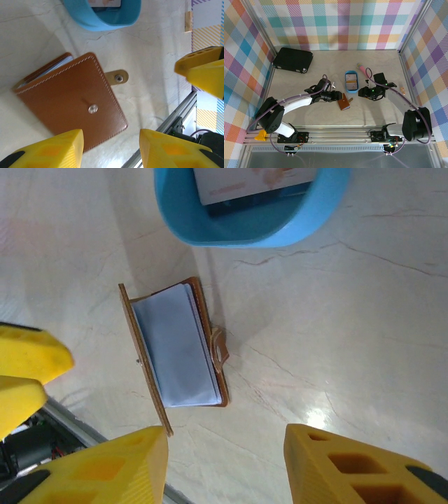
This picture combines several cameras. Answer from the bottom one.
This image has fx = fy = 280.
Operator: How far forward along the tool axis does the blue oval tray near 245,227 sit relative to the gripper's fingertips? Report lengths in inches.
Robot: Projected onto the approach axis, the distance from the fingertips to the blue oval tray near 245,227 comes to 4.6 inches.
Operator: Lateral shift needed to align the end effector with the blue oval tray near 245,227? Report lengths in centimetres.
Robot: The lateral move that lines the hand up with the blue oval tray near 245,227 is 1.3 centimetres to the right.
